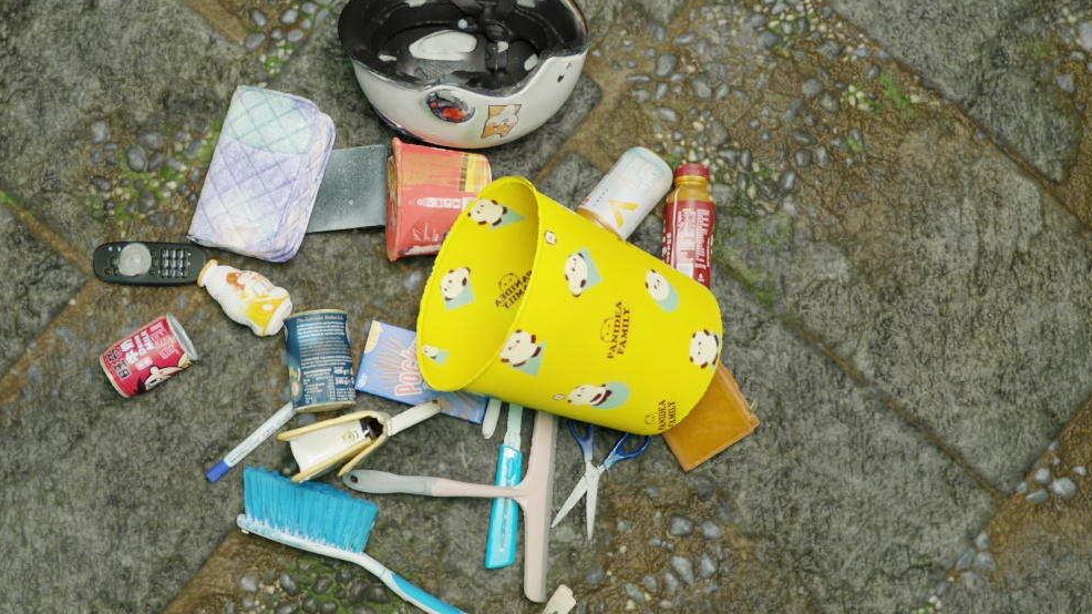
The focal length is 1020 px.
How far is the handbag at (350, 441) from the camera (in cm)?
112.7
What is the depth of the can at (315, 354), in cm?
117.5
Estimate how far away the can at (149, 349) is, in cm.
118.4
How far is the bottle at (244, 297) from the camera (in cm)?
118.9
